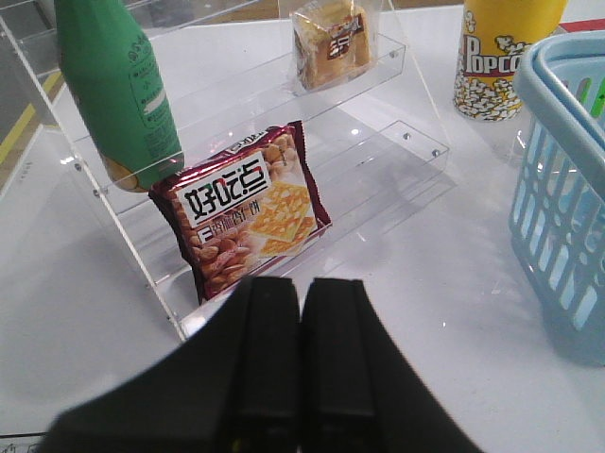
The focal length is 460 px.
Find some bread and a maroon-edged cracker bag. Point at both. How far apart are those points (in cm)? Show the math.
Bread: pixel (331, 43), depth ≈ 44.4 cm
Maroon-edged cracker bag: pixel (249, 209), depth ≈ 40.0 cm
Difference across the image ≈ 17.5 cm
Depth difference = 44.4 − 40.0 = 4.4 cm
Straight-line distance = √(difference across the image² + depth difference²) = √(17.5² + 4.4²) = 18.0 cm
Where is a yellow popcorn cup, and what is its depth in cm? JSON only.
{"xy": [498, 58], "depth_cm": 53.8}
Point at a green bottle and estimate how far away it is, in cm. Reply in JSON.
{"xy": [118, 90], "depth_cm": 33.0}
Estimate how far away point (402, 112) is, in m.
0.635
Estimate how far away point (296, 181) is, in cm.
42.2
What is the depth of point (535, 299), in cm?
41.7
